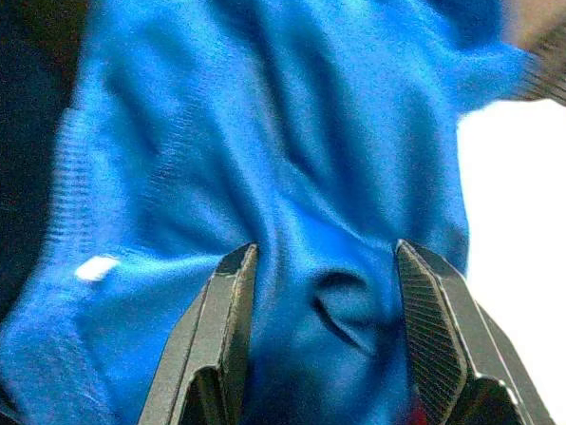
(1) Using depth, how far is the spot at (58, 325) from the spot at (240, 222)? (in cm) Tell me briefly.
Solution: Around 5.9 cm.
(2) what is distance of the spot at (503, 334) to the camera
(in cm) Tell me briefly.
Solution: Its depth is about 7.1 cm.
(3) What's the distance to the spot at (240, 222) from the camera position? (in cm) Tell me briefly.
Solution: The spot at (240, 222) sits about 10.9 cm away.
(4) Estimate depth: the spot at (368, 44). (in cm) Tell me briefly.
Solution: The spot at (368, 44) sits about 11.0 cm away.
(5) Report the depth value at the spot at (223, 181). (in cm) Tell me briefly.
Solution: It's about 11.0 cm away.
